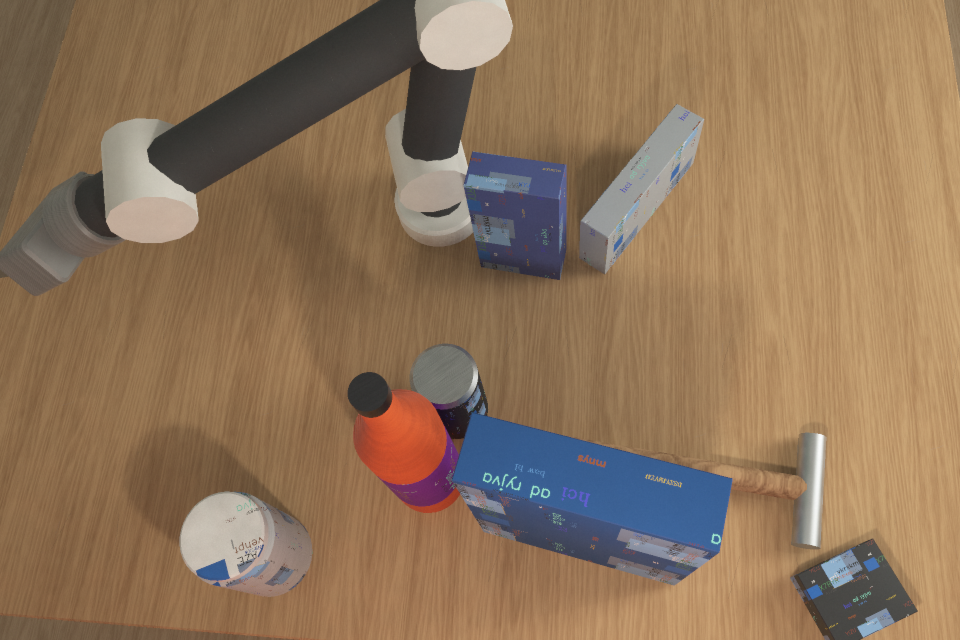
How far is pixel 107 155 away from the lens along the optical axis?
76.1cm

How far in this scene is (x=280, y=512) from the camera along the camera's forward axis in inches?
32.11

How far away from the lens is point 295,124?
0.736 m

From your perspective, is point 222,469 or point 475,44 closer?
point 475,44

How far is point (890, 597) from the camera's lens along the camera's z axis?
781 mm

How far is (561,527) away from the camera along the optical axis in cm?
68.5

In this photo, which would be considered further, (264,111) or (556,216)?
(556,216)

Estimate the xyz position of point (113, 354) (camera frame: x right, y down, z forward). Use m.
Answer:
(-0.424, 0.040, 0.982)

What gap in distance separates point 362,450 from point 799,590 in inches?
17.40

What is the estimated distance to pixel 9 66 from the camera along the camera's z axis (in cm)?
206.9

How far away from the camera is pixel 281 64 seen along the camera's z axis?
725 millimetres

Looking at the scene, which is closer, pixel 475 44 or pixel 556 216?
pixel 475 44

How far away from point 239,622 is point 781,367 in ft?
2.032

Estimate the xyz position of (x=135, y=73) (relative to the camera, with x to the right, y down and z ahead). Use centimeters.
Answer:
(-46.1, -33.0, 113.6)

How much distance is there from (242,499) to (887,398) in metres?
0.650

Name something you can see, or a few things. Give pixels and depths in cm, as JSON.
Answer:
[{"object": "box", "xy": [591, 499], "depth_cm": 60.6}]

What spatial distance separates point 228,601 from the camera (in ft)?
2.835

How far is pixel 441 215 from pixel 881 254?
1.612 ft
